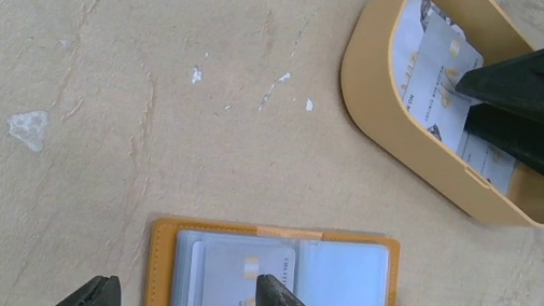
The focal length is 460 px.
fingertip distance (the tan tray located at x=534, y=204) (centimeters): 29
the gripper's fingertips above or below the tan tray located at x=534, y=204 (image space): below
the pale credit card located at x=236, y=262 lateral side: right
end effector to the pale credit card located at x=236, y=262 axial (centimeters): 5
